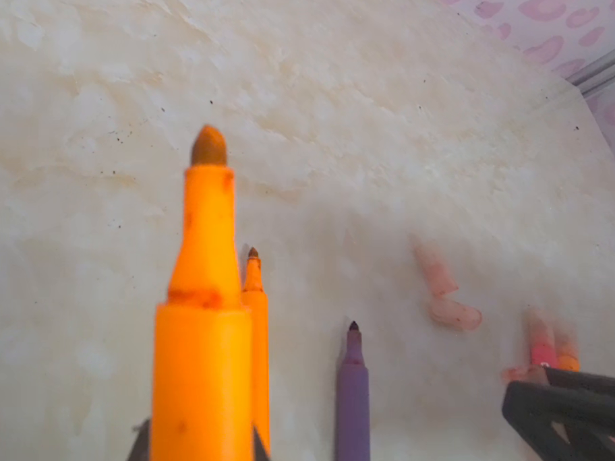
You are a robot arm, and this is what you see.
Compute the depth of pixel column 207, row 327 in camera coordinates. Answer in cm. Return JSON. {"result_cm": 6.6}
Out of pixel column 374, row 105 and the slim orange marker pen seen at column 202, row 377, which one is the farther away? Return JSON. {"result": "pixel column 374, row 105"}
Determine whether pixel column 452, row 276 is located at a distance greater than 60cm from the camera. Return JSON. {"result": false}
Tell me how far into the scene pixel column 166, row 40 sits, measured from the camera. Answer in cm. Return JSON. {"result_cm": 27.7}
